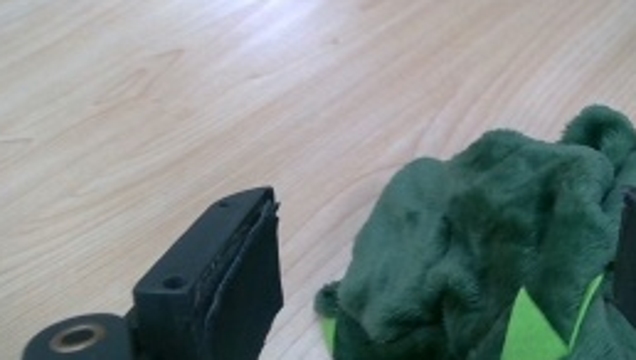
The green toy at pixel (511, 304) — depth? around 13.5 cm
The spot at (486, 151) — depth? around 18.5 cm
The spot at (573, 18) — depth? around 33.6 cm
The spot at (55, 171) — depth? around 30.4 cm
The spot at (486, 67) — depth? around 31.8 cm
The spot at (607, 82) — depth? around 30.4 cm
